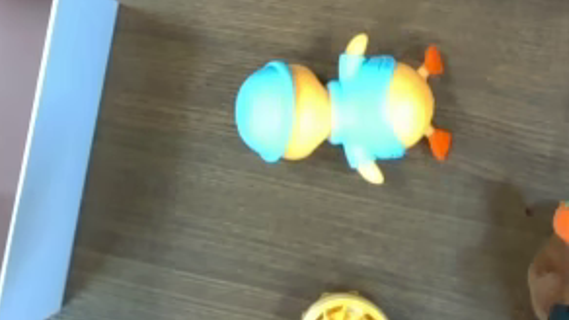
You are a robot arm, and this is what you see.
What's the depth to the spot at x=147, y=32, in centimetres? The depth is 38 centimetres.
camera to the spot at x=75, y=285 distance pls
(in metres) It's about 0.38 metres away.
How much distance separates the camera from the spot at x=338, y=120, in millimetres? Close to 339 millimetres.
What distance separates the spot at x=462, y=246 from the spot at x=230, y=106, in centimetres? Just about 15 centimetres.
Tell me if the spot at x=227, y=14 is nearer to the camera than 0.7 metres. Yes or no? yes
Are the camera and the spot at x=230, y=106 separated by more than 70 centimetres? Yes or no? no
